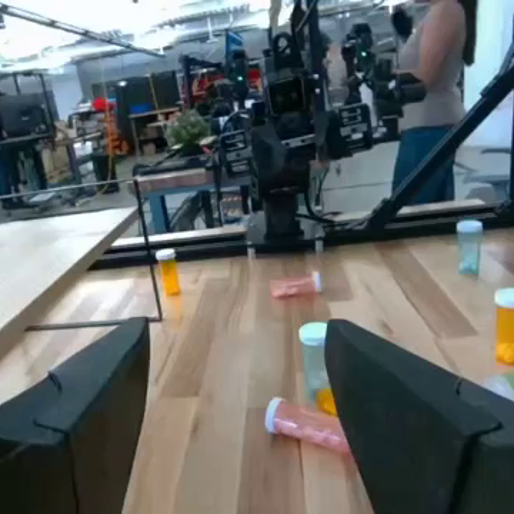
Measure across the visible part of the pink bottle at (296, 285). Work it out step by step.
Actual size: about 6.2 cm
Edge pixels: (272, 291), (320, 281)
Apparent size = sqrt((320 - 272)^2 + (291 - 281)^2) = 49 px
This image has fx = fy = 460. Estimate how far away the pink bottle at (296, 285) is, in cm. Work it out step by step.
Depth = focal length * actual size / apparent size = 460 * 6.2 / 49 = 58.2 cm
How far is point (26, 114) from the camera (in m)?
4.39
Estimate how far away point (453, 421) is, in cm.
6.2
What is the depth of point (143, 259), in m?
0.80
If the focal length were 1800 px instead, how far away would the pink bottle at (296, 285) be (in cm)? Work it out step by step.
Depth = focal length * actual size / apparent size = 1800 * 6.2 / 49 = 227.8 cm
